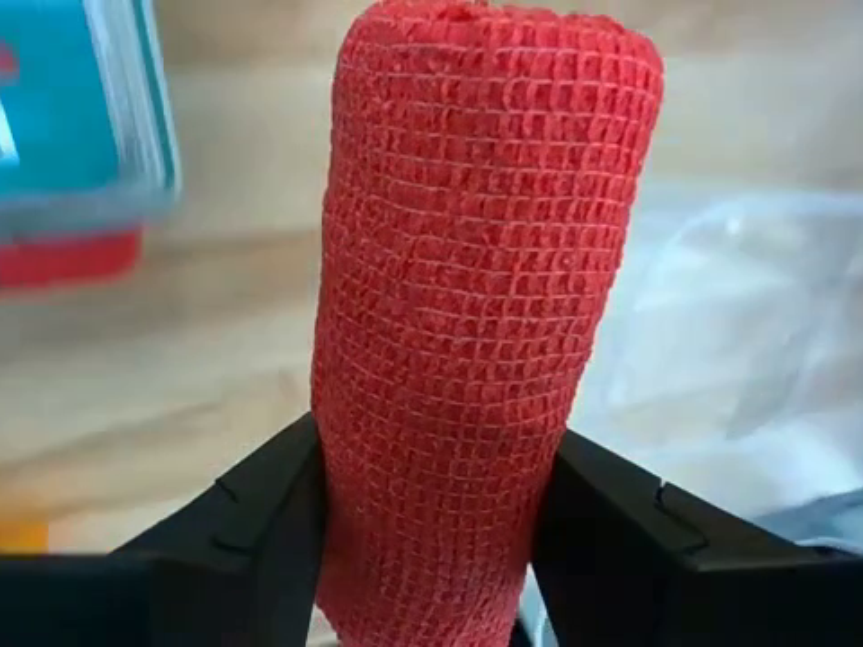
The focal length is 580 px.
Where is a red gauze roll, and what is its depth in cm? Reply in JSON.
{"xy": [473, 308], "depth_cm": 6.9}
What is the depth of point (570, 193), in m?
0.06
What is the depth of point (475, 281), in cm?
6.8
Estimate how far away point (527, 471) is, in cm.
7.9
